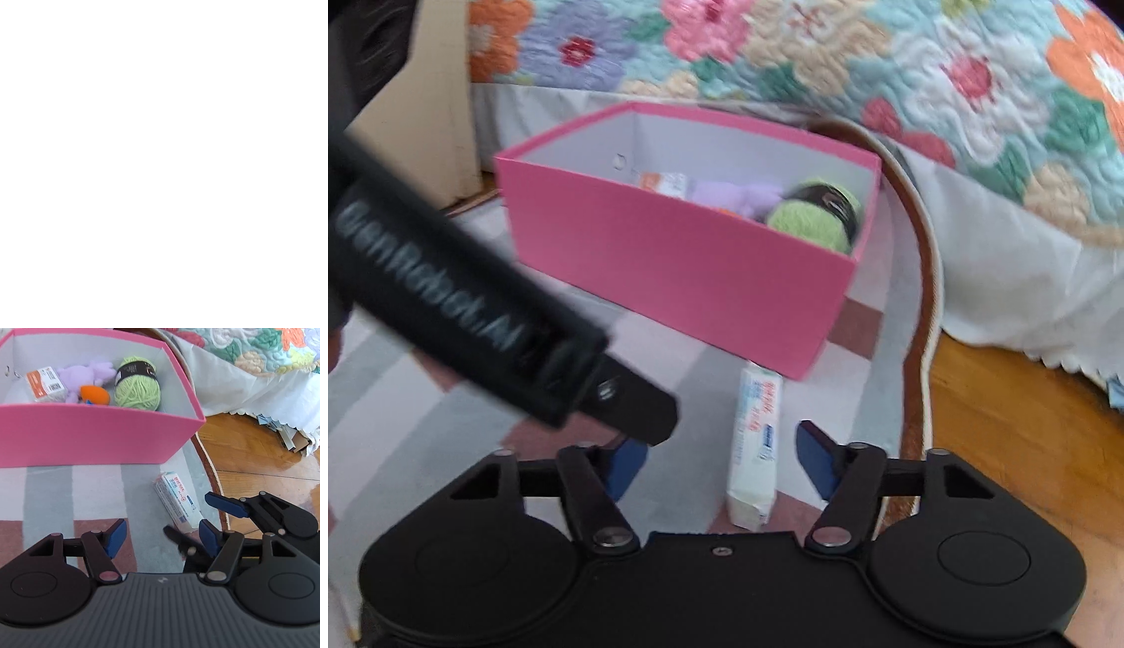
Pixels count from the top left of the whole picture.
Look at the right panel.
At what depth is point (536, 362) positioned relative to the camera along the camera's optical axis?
60 millimetres

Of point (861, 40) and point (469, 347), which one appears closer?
point (469, 347)

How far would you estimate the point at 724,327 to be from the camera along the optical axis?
0.256 metres

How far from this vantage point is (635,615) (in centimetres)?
4.0

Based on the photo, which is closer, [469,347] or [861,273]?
[469,347]

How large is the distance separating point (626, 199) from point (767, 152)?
8.14 inches

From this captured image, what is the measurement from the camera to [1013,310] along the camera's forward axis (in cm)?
27.9

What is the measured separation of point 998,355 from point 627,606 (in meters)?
0.432

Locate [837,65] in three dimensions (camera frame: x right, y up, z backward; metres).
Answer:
(0.111, 0.267, -0.271)

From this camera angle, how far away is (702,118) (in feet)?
1.140

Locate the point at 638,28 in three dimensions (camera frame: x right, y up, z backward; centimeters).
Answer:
(-10.7, 40.4, -34.0)

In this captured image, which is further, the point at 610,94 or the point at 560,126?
the point at 610,94

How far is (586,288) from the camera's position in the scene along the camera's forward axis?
0.958ft

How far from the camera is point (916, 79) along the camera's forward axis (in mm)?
233

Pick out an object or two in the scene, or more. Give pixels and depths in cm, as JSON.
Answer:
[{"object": "white tissue pack", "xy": [756, 444], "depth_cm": 18.1}]

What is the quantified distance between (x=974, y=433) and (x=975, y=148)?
0.809 ft

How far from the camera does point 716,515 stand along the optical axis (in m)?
0.193

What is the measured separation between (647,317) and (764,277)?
0.111 metres
